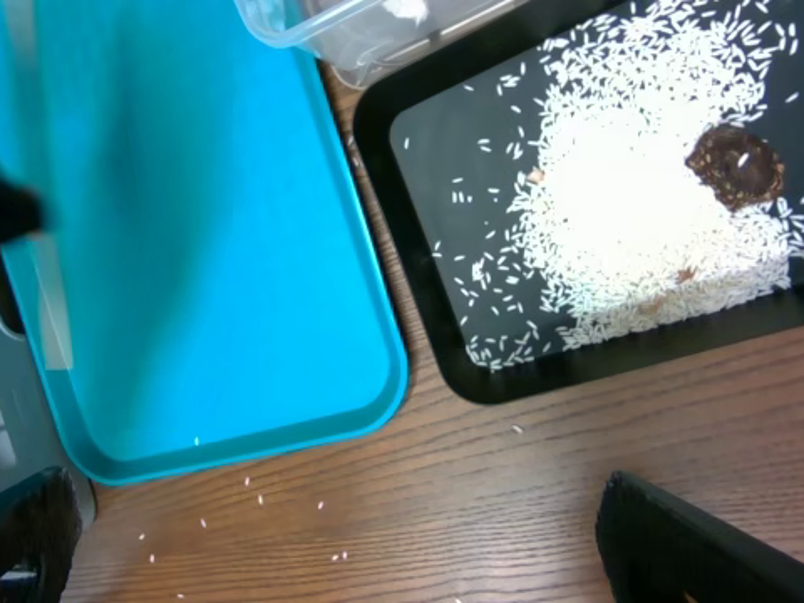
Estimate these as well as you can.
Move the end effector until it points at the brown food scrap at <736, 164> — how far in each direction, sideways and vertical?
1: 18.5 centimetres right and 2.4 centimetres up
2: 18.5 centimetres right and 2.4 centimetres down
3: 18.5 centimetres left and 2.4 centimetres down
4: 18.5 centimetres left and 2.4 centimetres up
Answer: 1
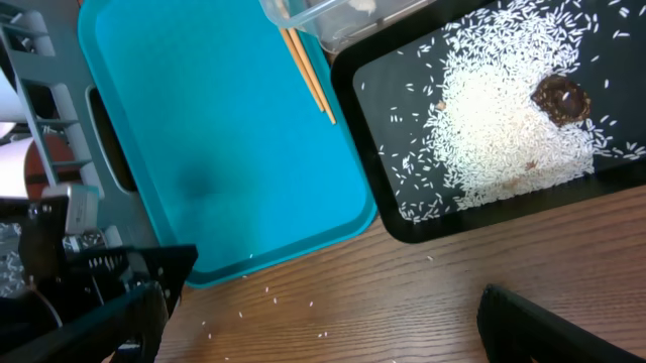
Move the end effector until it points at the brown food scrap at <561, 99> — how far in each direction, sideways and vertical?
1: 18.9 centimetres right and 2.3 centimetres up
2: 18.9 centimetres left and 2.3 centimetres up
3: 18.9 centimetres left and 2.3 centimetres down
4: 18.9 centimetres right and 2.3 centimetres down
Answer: 1
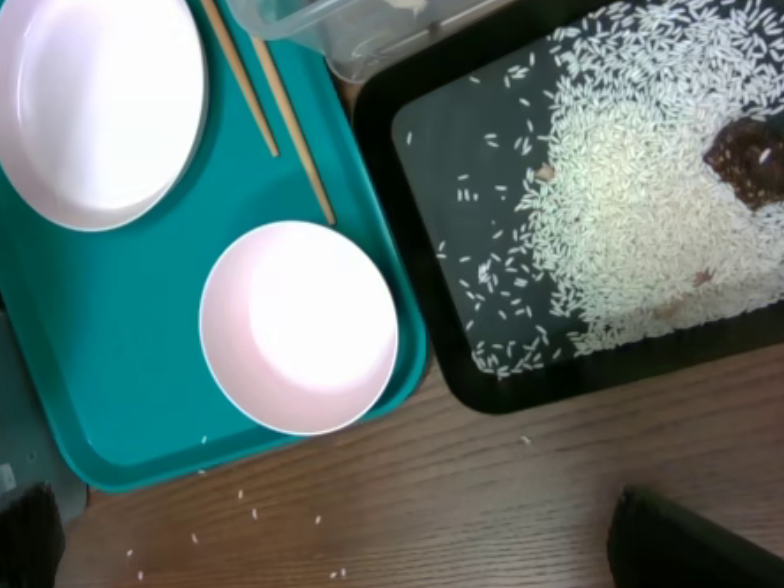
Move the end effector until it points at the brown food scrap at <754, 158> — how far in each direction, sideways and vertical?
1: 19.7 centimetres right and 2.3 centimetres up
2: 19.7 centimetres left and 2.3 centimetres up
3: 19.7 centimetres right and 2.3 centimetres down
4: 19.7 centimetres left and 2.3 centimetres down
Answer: 1
